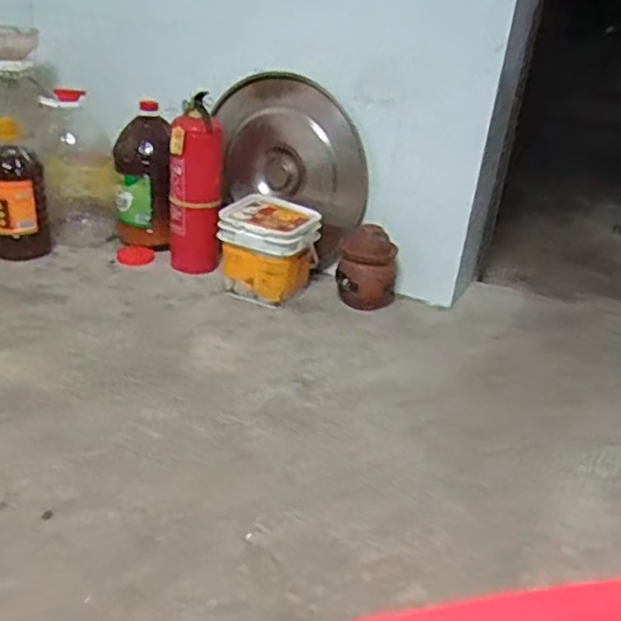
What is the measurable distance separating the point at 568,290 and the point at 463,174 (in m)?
0.608

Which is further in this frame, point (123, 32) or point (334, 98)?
point (123, 32)

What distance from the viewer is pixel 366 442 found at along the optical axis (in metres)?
1.125

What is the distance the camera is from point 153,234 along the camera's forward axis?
5.853 feet

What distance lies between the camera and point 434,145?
5.148 ft

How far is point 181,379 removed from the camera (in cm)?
123.4

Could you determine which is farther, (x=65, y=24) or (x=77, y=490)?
(x=65, y=24)

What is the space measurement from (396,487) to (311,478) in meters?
0.138

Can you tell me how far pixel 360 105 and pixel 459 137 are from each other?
0.263m

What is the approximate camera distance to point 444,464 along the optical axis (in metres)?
1.093

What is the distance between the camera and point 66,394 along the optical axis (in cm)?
116.3

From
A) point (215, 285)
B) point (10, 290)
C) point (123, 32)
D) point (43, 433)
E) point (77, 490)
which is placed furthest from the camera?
point (123, 32)

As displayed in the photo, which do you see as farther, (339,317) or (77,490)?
(339,317)

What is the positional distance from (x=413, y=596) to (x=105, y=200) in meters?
1.395

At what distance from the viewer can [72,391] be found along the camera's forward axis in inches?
46.13

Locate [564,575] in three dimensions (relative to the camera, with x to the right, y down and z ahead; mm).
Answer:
(359, 375, 901)

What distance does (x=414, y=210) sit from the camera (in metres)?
1.630

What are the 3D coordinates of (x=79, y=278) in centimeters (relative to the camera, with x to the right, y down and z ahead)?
(-57.1, -7.9, 157.6)

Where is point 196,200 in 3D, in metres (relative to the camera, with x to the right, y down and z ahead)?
(-0.284, -0.275, 1.587)

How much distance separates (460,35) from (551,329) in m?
0.722

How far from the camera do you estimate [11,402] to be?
3.676 feet

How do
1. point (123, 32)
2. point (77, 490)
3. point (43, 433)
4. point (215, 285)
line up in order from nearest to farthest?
point (77, 490) → point (43, 433) → point (215, 285) → point (123, 32)

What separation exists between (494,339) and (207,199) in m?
0.786
